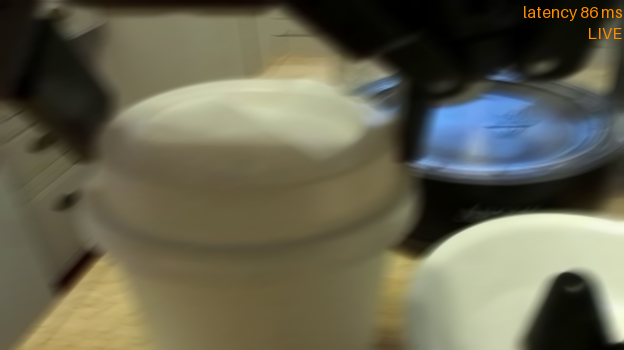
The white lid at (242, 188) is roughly 7.8 cm across.
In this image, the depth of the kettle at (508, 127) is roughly 29.7 cm.
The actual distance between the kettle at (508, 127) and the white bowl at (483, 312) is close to 10.3 cm.
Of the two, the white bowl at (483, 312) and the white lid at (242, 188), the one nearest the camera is the white lid.
